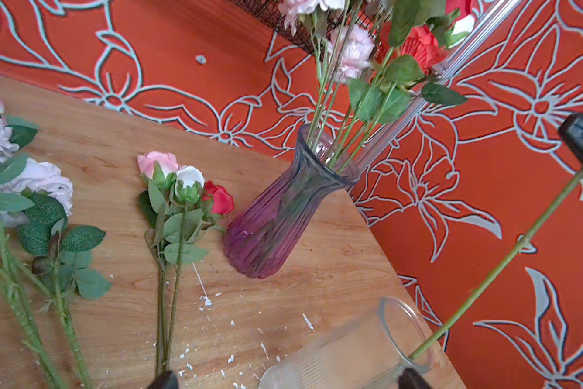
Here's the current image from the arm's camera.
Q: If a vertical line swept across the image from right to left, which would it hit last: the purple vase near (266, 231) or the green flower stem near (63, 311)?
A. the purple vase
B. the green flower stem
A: B.
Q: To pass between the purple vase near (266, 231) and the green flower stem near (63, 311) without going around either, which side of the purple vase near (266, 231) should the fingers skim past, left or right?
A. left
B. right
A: A.
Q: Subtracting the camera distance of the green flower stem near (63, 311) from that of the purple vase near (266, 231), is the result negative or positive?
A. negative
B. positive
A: B.
